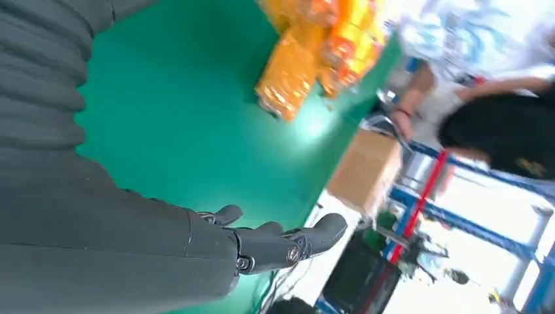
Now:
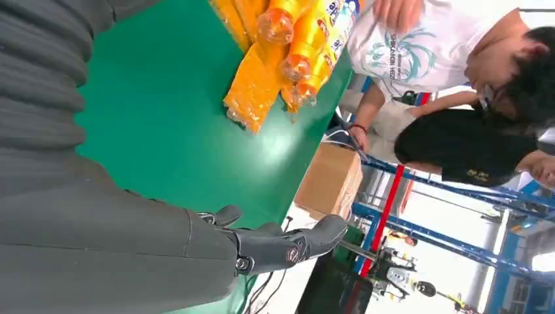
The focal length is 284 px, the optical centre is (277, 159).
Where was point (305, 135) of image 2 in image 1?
[342, 122]
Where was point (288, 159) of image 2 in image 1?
[323, 147]
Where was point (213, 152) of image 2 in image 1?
[242, 143]
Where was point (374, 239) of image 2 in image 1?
[407, 223]
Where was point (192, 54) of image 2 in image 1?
[223, 40]
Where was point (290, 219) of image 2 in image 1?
[320, 207]
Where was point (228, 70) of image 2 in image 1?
[262, 55]
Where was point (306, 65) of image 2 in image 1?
[349, 48]
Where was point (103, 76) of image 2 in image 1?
[126, 68]
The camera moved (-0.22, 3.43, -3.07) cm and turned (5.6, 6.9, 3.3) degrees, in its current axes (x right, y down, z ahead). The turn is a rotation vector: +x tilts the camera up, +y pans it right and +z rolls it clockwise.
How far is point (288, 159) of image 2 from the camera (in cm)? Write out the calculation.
In image 1: (323, 147)
Lens distortion: small
Without the rotation = (323, 147) rotated by (-5.6, -6.9, -3.3) degrees = (288, 173)
Shift in y = 173 - 159 = 14 px
Pixels from centre = 173 - 159 = 14 px
Depth = (focal length * move down - pixels from centre * move ahead) / shift = (284 * 3.43 - 14 * (-3.07)) / 14 = (974.12 - (-42.98)) / 14 = 1017.1 / 14 = 72.7 cm
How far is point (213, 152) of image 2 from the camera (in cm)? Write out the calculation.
In image 1: (242, 143)
Lens distortion: small
Without the rotation = (242, 143) rotated by (-5.6, -6.9, -3.3) degrees = (207, 174)
Shift in y = 174 - 152 = 22 px
Pixels from centre = 174 - 159 = 15 px
Depth = (focal length * move down - pixels from centre * move ahead) / shift = (284 * 3.43 - 15 * (-3.07)) / 22 = (974.12 - (-46.05)) / 22 = 1020.17 / 22 = 46.4 cm
